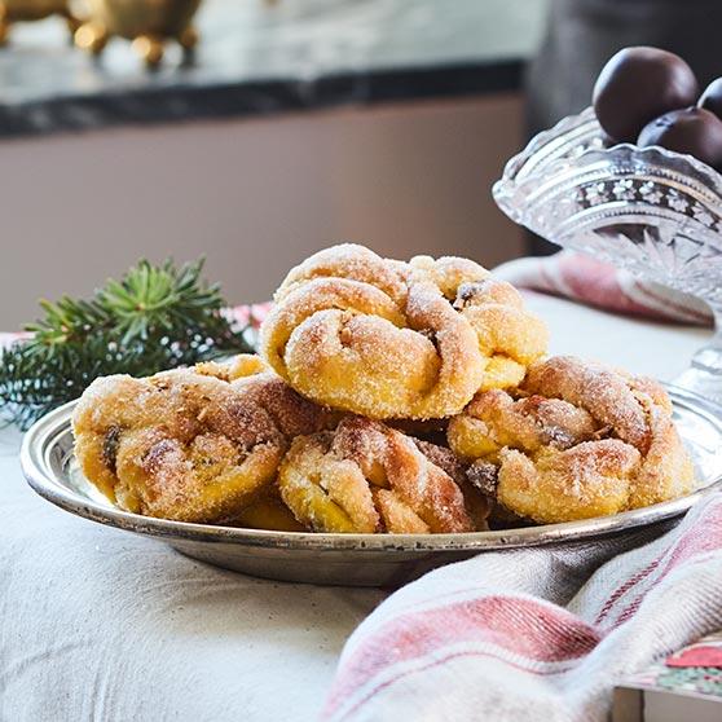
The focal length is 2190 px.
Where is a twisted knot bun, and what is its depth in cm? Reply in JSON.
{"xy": [397, 333], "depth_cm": 76.7}
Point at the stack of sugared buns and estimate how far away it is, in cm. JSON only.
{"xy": [384, 415], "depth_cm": 75.9}
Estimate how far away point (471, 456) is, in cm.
76.9
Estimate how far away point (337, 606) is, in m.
0.76
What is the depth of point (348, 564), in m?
0.75
